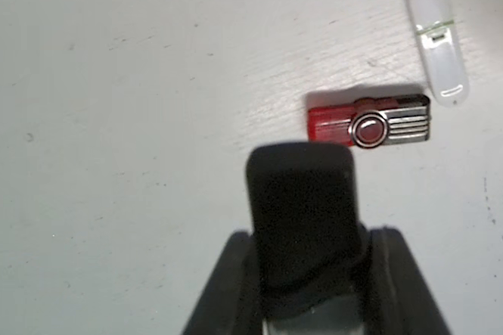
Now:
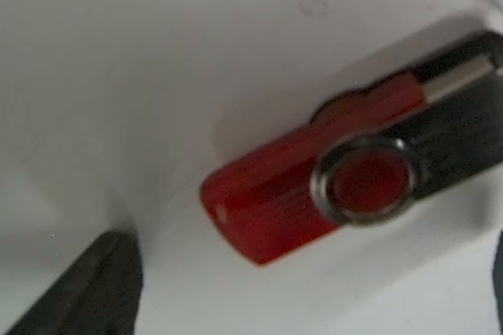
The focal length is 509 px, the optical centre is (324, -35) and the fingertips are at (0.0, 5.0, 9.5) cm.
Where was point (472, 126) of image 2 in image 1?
[408, 123]
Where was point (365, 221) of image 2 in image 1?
[363, 145]
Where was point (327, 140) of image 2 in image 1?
[359, 108]
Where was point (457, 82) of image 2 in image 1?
[410, 107]
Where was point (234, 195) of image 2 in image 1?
[318, 115]
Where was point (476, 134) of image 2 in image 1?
[408, 127]
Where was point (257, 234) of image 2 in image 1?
[320, 134]
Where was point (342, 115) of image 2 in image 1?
[367, 103]
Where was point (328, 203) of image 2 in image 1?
[354, 133]
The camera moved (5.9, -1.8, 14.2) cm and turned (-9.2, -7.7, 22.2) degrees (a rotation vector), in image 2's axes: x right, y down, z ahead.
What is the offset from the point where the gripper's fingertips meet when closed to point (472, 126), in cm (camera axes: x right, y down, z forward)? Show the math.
Same point in image 1: (408, 123)
Lens distortion: small, but non-square pixels can throw off triangulation
Depth ~ 7.8 cm
Right of the camera ~ 2.3 cm
Down from the camera ~ 2.3 cm
From the fingertips = (right, down, depth) - fingertips = (2.3, 2.3, 7.8) - (0.0, 5.0, 9.5) = (2.3, -2.7, -1.7) cm
Between the fingers? no
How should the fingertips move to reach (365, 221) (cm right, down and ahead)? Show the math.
Same point in image 1: (363, 145)
Lens distortion: small
Without the rotation = (363, 145) rotated by (9.2, 7.7, -22.2) degrees = (478, 22)
Shift in y = 22 - 221 = -199 px
Pixels from centre = 22 - (-35) = 57 px
Depth = (focal length * move down - pixels from centre * move ahead) / shift = (509 * (-1.8) - 57 * 14.2) / (-199) = (-916.2 - 809.4) / (-199) = -1725.6 / (-199) = 8.7 cm
Right of the camera ~ 0.7 cm
Down from the camera ~ 4.1 cm
From the fingertips = (right, down, depth) - fingertips = (0.7, 4.1, 8.7) - (0.0, 5.0, 9.5) = (0.7, -0.9, -0.8) cm
Between the fingers? maybe
